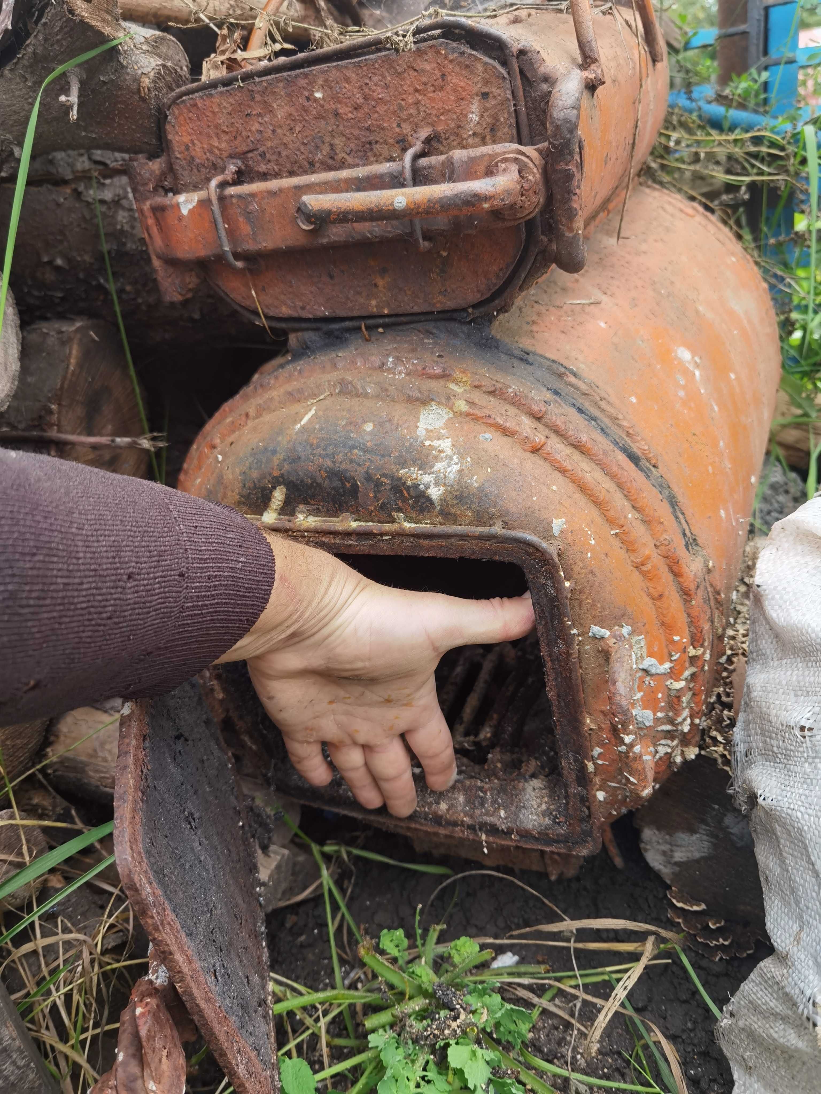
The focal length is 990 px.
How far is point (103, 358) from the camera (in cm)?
82.0
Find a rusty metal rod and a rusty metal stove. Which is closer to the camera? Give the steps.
Rusty metal rod: pixel (411, 201), depth ≈ 52.3 cm
Rusty metal stove: pixel (460, 429), depth ≈ 57.6 cm
Depths: 52.3 < 57.6
Closer: rusty metal rod
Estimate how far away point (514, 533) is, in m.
0.55
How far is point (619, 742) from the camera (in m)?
0.59
